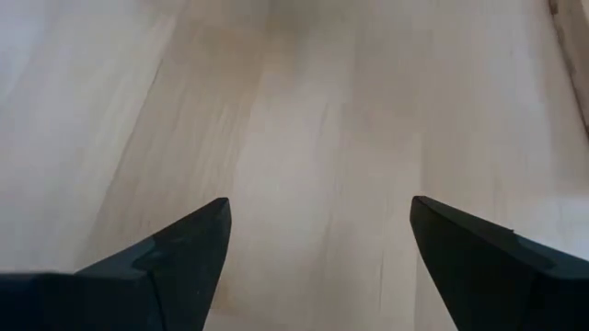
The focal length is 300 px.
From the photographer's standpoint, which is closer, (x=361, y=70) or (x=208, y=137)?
(x=208, y=137)

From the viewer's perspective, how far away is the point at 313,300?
0.13 m

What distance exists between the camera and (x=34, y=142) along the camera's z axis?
4.64 inches

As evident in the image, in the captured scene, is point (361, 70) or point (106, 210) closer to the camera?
point (106, 210)

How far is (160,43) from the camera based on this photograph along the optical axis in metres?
0.14

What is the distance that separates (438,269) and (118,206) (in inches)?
4.69

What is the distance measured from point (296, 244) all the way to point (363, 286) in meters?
0.04

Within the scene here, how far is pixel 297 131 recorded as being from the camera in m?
0.15

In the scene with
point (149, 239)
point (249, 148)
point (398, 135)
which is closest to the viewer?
point (149, 239)

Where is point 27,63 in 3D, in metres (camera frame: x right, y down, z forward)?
(-0.114, -0.043, 0.126)

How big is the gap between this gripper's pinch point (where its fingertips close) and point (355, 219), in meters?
0.04

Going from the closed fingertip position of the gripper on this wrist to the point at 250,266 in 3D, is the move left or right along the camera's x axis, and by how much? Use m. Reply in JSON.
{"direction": "left", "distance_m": 0.029}

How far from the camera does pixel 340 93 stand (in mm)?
162

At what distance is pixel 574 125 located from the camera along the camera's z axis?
0.667 ft

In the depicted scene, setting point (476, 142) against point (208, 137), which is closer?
point (208, 137)

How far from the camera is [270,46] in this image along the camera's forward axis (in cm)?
15.9

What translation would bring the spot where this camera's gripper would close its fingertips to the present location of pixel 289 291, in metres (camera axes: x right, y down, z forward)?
(-0.013, 0.034, 0.017)

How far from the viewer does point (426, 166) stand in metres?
0.16

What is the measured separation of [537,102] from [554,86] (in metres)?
0.03

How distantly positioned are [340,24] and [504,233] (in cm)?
14.5

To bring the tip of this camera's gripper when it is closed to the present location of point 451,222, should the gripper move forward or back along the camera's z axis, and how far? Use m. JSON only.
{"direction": "back", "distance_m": 0.025}

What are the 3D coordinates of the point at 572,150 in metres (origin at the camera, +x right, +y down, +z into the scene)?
(0.184, -0.010, 0.196)

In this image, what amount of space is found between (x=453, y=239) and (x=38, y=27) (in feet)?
0.61

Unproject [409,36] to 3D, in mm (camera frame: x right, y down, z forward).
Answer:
(73, -82, 188)

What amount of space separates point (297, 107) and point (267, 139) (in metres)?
0.02

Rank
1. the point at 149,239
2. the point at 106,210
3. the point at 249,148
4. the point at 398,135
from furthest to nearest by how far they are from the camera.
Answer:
1. the point at 398,135
2. the point at 249,148
3. the point at 106,210
4. the point at 149,239

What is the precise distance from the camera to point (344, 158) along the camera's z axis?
15.1cm
